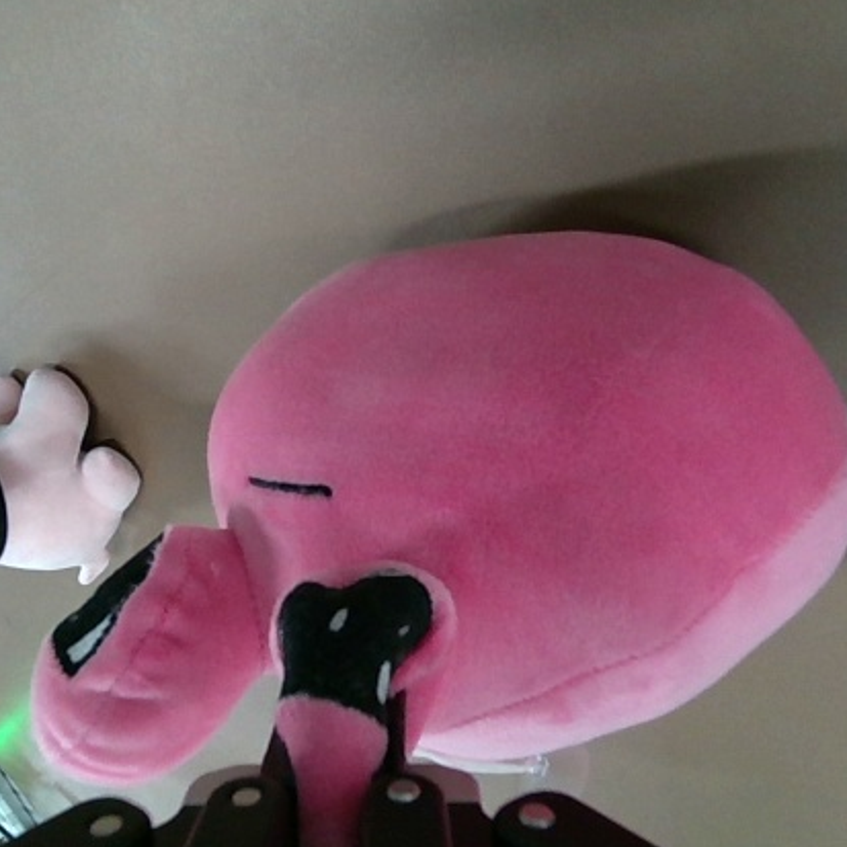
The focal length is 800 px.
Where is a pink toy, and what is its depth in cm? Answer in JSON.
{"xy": [530, 476], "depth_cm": 16.1}
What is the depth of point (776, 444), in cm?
16.7
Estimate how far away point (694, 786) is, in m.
0.41
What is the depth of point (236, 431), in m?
0.18
